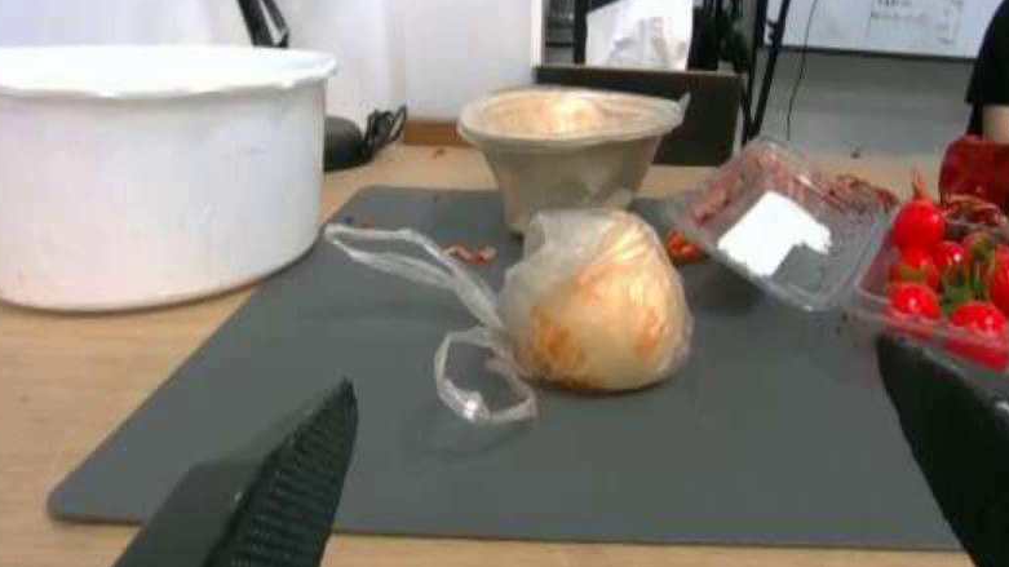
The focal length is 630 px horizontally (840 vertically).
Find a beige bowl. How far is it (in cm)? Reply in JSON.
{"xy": [562, 146], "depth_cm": 39.2}
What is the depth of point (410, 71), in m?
0.74
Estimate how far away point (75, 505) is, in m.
0.21
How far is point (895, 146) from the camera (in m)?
2.74
